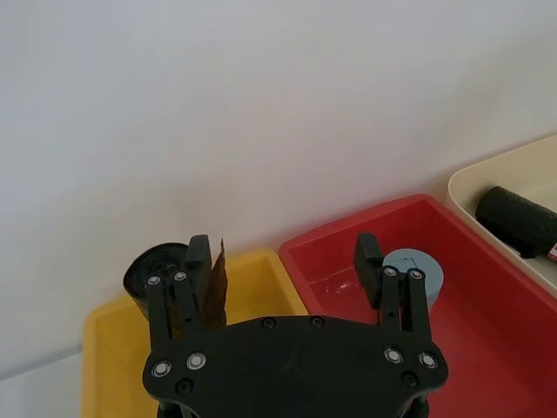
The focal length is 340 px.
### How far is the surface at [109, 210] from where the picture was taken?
That's 27.1 cm.

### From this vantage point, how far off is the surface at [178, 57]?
Maybe 23.1 cm.

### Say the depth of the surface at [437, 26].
Roughly 30.1 cm from the viewpoint.

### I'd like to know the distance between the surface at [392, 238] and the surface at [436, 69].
Just about 18.6 cm.

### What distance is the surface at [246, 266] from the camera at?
The surface at [246, 266] sits about 34.0 cm away.

